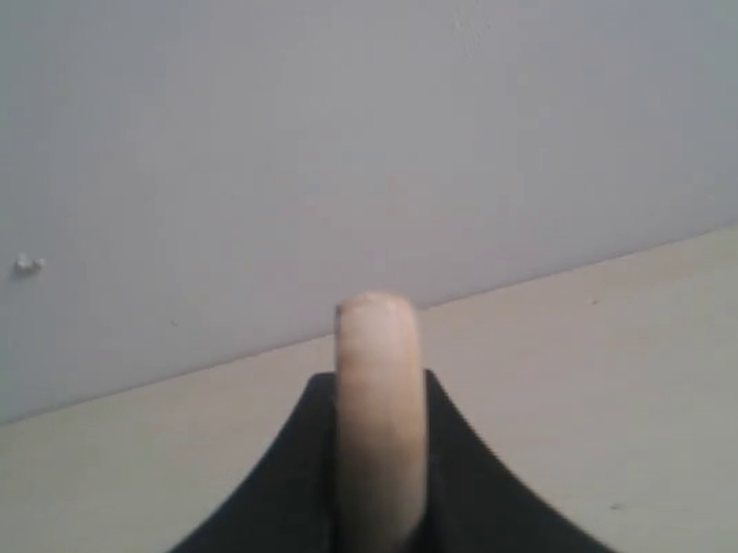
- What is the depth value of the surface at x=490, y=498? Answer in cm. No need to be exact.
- roughly 8 centimetres
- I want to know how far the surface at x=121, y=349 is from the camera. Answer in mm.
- roughly 542 millimetres
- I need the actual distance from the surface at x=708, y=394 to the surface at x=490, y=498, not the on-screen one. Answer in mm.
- roughly 283 millimetres
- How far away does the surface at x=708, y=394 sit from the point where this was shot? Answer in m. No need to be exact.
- roughly 0.32 metres
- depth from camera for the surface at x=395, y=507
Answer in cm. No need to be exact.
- roughly 8 centimetres
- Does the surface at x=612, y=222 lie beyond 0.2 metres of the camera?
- yes
